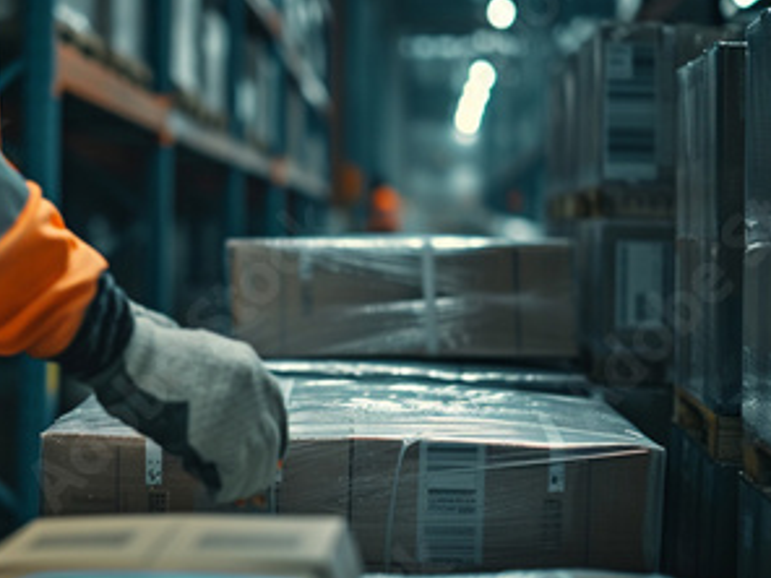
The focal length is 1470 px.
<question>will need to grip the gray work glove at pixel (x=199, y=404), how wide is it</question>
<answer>Something like 95 millimeters.</answer>
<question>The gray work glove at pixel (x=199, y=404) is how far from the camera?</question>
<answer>1052 millimeters or so.</answer>
